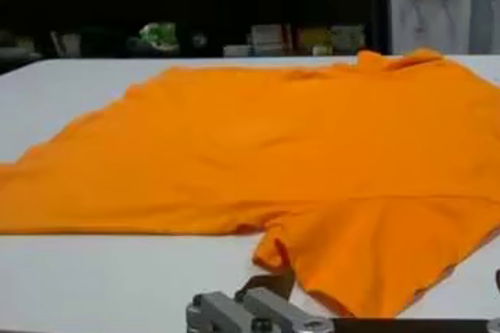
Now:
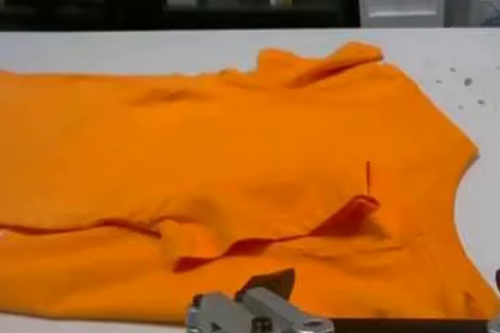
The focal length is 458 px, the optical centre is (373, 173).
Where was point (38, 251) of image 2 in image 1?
[231, 173]
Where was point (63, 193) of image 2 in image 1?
[233, 146]
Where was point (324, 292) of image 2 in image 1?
[431, 190]
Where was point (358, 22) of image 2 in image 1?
hidden
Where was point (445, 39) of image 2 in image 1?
[486, 62]
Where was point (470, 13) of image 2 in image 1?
hidden
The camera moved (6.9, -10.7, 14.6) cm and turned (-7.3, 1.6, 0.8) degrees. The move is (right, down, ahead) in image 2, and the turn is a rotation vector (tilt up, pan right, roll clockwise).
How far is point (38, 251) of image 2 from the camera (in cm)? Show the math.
In image 1: (231, 173)
Lens distortion: too large to triangulate
Depth ≈ 30.0 cm
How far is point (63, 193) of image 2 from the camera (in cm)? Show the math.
In image 1: (233, 146)
Lens distortion: small
Without the rotation = (233, 146) rotated by (7.3, -1.6, -0.8) degrees = (216, 88)
Disparity in x = 216 − 63 = 153 px
Pixels from centre = 216 − 373 = -157 px
Depth = (focal length × move right − pixels from centre × move ahead) ÷ disparity = (458 × 6.9 − (-157) × 14.6) ÷ 153 = (3160.2 − (-2292.2)) ÷ 153 = 5452.4 ÷ 153 = 35.6 cm
